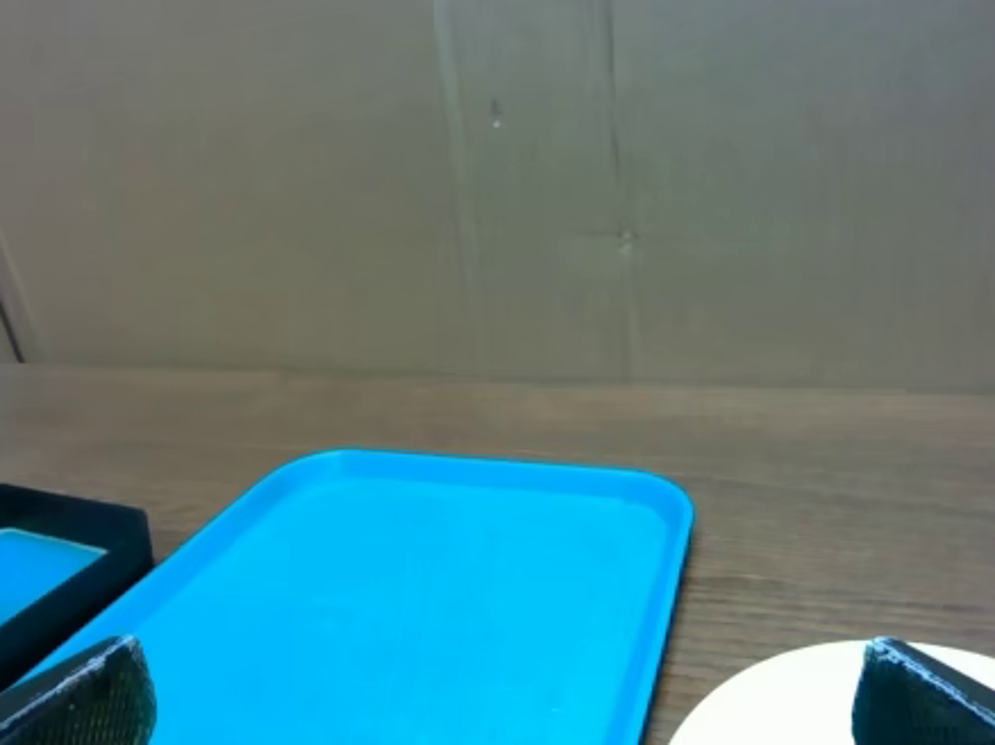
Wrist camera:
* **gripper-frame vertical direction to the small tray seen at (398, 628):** down
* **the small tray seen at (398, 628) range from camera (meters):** 0.38
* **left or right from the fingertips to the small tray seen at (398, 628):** left
